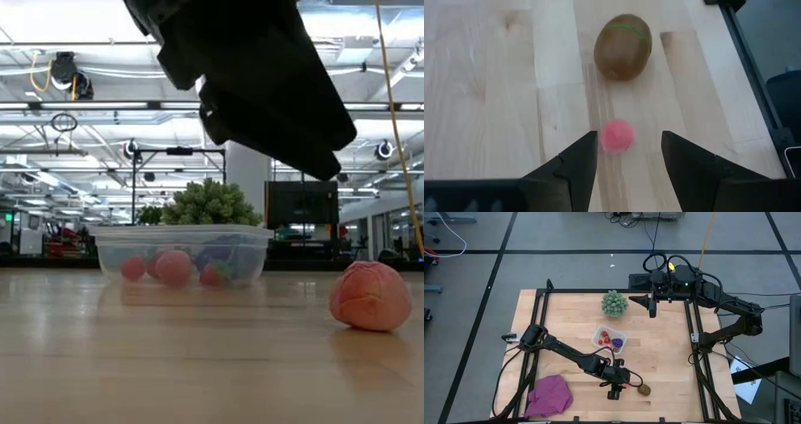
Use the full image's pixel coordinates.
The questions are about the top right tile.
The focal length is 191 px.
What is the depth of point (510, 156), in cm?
16.7
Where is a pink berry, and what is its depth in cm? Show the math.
Location: (617, 135)
Opposite edges: (610, 121), (623, 151)
Size in the image = √((623 − 610)² + (151 − 121)²) = 33 px
Real size ≈ 2.7 cm
Distance from the camera = focal length × real size ÷ size in the image = 191 × 2.7 ÷ 33 = 15.6 cm
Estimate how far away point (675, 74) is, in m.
0.208
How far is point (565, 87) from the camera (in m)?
0.191
